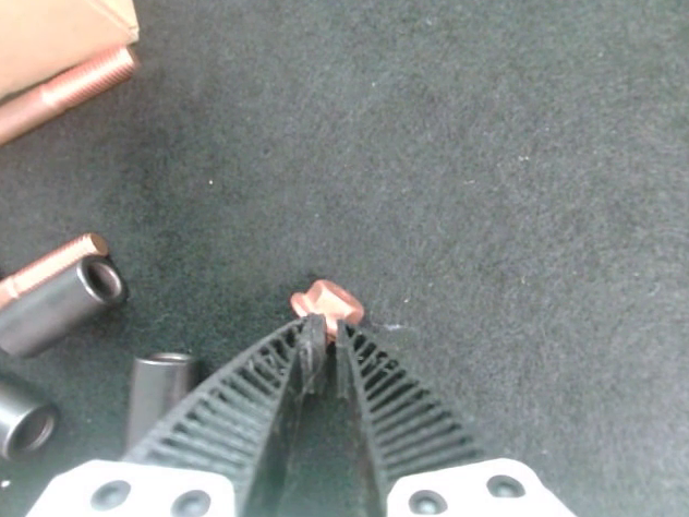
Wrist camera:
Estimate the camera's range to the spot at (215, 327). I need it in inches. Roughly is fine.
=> 6 inches
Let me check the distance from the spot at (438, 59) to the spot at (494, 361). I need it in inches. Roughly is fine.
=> 3 inches
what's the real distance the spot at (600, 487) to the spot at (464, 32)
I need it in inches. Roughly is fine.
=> 5 inches
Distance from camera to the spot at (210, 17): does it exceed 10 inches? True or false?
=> False
